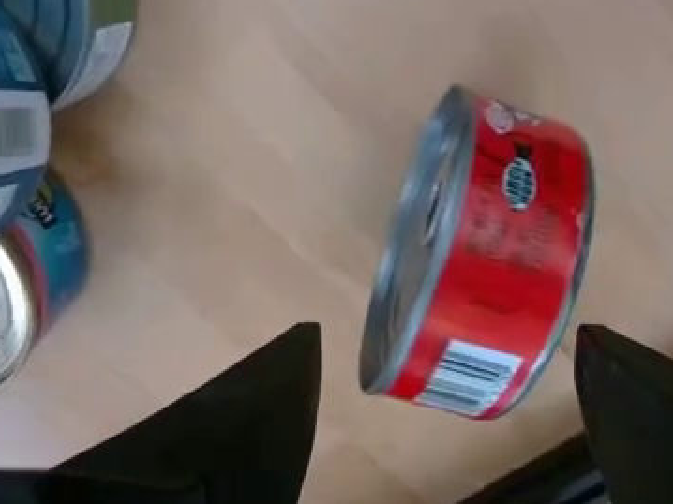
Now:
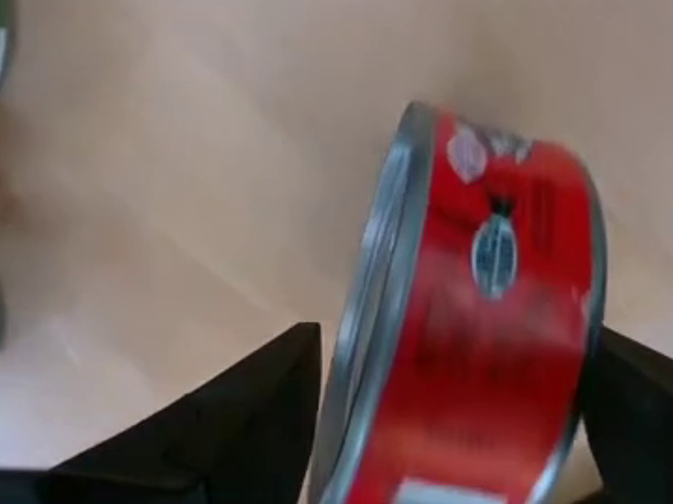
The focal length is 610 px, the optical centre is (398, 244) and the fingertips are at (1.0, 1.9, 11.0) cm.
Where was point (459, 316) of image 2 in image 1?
[495, 220]
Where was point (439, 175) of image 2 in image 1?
[481, 127]
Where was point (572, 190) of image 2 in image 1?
[574, 144]
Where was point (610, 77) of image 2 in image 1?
[600, 77]
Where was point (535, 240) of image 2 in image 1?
[547, 175]
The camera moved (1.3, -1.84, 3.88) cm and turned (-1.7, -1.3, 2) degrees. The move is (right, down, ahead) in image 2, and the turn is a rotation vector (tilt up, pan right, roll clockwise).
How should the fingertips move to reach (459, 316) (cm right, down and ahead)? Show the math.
Match in image 1: (495, 220)
Lens distortion: small
With the camera's turn undone = (495, 220) rotated by (1.7, 1.3, -2) degrees = (508, 198)
Shift in y = 198 − 316 = -118 px
Pixels from centre = 198 − 244 = -46 px
Depth = (focal length × move down − pixels from centre × move ahead) / shift = (610 × (-1.84) − (-46) × 3.88) / (-118) = (-1122.4 − (-178.48)) / (-118) = -943.92 / (-118) = 8.0 cm
Right of the camera = (x − centre x) × depth / focal length = (459 − 398) × 8.0 / 610 = 0.8 cm
Down from the camera = (y − centre y) × depth / focal length = (316 − 244) × 8.0 / 610 = 0.9 cm
From the fingertips = (right, down, depth) − fingertips = (0.8, 0.9, 8.0) − (1.0, 1.9, 11.0) = (-0.2, -1.0, -3.0) cm
Between the fingers? no
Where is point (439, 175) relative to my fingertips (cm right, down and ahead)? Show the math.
Match in image 1: (481, 127)
Lens distortion: small
With the camera's turn undone = (481, 127) rotated by (1.7, 1.3, -2) degrees = (491, 105)
Shift in y = 105 − 175 = -70 px
Pixels from centre = 105 − 244 = -139 px
Depth = (focal length × move down − pixels from centre × move ahead) / shift = (610 × (-1.84) − (-139) × 3.88) / (-70) = (-1122.4 − (-539.32)) / (-70) = -583.08 / (-70) = 8.3 cm
Right of the camera = (x − centre x) × depth / focal length = (439 − 398) × 8.3 / 610 = 0.6 cm
Down from the camera = (y − centre y) × depth / focal length = (175 − 244) × 8.3 / 610 = -0.9 cm
From the fingertips = (right, down, depth) − fingertips = (0.6, -0.9, 8.3) − (1.0, 1.9, 11.0) = (-0.4, -2.8, -2.7) cm
Between the fingers? no
